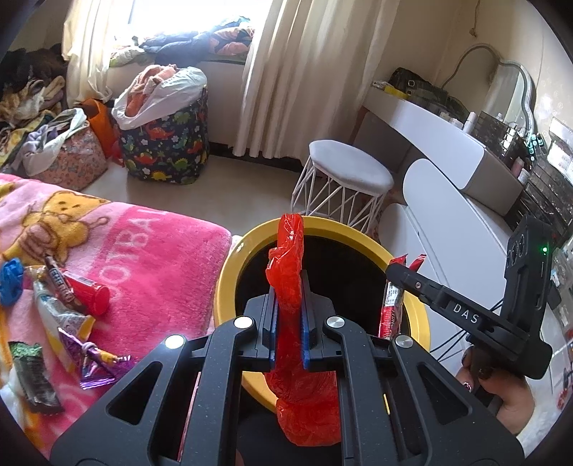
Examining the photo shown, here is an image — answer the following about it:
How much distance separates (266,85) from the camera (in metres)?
0.963

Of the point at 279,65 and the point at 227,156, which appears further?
the point at 227,156

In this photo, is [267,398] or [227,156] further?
[227,156]

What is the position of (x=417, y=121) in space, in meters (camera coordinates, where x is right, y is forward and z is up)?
(0.474, 0.629, 0.388)

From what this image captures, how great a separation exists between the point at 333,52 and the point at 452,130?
31.07 inches

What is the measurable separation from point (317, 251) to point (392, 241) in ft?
1.721

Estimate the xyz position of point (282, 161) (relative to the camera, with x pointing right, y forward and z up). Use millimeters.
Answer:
(-29, 1392, 437)

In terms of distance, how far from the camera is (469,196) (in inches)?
17.31

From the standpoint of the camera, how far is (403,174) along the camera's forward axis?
4.348ft

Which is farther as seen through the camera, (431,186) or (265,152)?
(265,152)

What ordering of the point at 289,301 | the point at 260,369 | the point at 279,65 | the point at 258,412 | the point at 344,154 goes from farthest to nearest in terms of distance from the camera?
the point at 279,65, the point at 344,154, the point at 258,412, the point at 289,301, the point at 260,369

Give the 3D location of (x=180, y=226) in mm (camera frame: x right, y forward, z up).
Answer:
(-148, 283, 2)

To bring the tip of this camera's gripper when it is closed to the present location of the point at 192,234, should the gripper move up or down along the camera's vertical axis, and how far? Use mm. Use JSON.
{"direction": "up", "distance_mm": 27}

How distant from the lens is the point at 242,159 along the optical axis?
139.0 cm

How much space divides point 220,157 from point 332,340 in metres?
1.468

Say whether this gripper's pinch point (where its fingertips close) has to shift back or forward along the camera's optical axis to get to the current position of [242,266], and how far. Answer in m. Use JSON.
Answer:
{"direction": "forward", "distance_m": 0.093}

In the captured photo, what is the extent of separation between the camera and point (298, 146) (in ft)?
4.232

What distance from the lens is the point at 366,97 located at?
41.85 inches

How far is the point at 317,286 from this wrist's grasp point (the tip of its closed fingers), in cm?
23.5

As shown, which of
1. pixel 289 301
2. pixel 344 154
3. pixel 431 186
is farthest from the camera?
pixel 344 154

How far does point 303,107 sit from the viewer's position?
110.9 centimetres

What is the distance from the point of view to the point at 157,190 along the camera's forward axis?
3.381 feet

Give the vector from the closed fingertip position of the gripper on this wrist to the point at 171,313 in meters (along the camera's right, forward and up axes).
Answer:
(-0.120, 0.066, -0.055)

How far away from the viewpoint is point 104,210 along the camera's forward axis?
0.822 feet

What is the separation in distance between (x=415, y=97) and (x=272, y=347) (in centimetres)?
127.3

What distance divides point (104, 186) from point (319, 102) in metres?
1.328

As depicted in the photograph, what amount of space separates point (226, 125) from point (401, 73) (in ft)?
3.633
